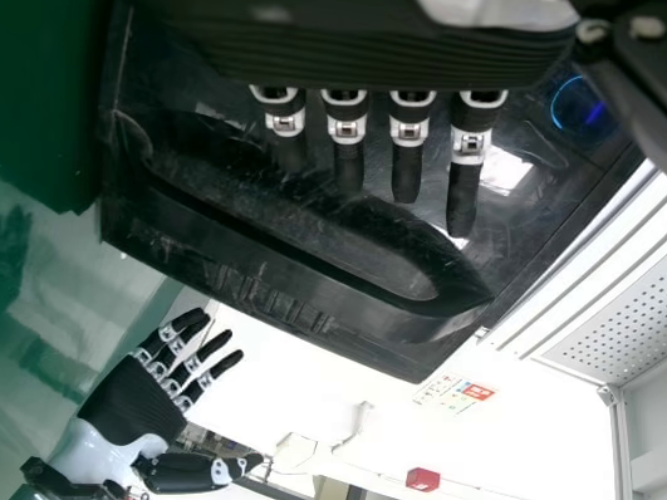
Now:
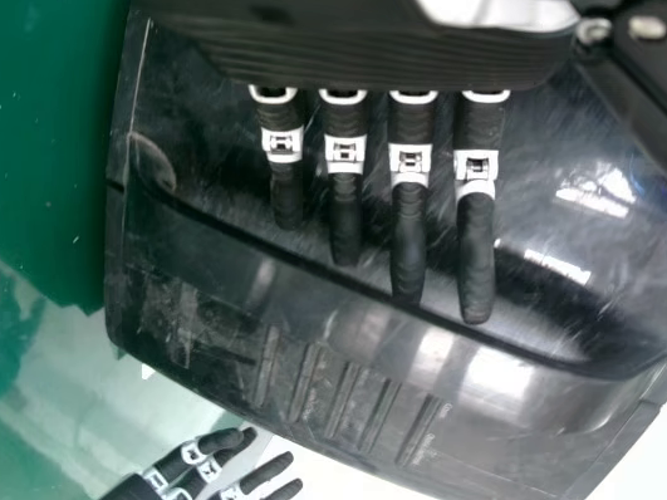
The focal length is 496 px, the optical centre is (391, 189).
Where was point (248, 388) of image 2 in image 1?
[211, 277]
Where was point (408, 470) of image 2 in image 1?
[320, 335]
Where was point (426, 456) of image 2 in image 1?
[330, 327]
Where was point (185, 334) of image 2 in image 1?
[165, 241]
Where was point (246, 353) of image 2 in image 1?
[209, 255]
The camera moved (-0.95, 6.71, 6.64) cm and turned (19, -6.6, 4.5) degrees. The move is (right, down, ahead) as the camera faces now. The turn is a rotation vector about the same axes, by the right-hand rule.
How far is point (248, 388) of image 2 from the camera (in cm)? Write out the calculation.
Match in image 1: (211, 277)
Lens distortion: too large to triangulate
Estimated depth ≈ 19.3 cm
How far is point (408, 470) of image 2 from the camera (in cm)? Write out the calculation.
Match in image 1: (320, 335)
Lens distortion: too large to triangulate
Estimated depth ≈ 18.9 cm
